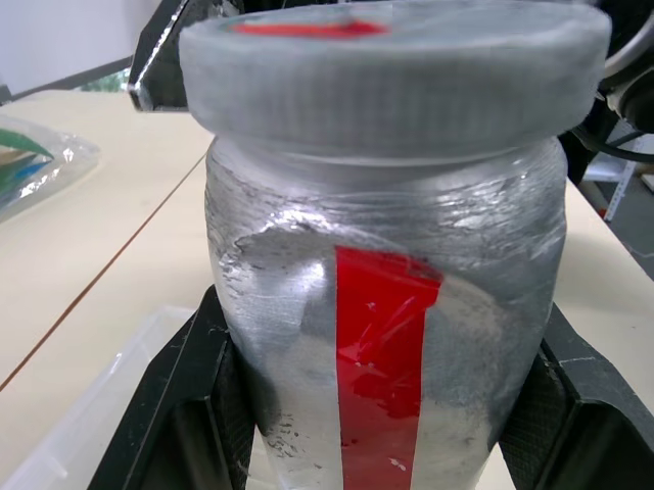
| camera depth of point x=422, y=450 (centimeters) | 6.4 |
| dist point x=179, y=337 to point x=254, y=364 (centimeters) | 1.4 |
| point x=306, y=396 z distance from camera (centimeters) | 6.1 |
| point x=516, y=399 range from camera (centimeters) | 6.7 |
